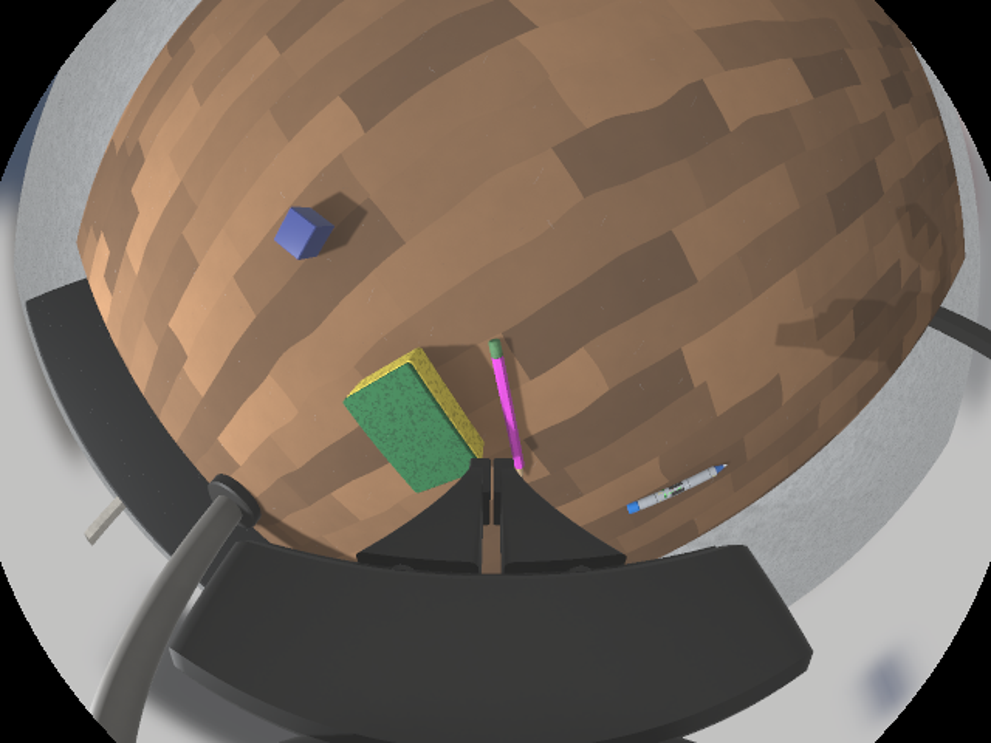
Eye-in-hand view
> Would the gripper have to move left or right to meet the marker located at (674, 489)?
Confirmed: right.
> How far is the sponge located at (415, 421) from where the fingertips are?
roughly 140 mm
> Would moving the gripper 240 mm in its pointing direction leave it still before the pencil located at (507, 403)? Answer yes or no.
No
> Is the block located at (304, 232) leftward or rightward of the gripper?
It's left for the block located at (304, 232).
> Robot, how far forward along the gripper's pointing direction is the marker located at (674, 489) from your fingertips?
About 147 mm.
> how far to strafe and how far to raise or lower to aim at the spot at pixel (813, 256)
Roughly 314 mm to the right and 107 mm up.
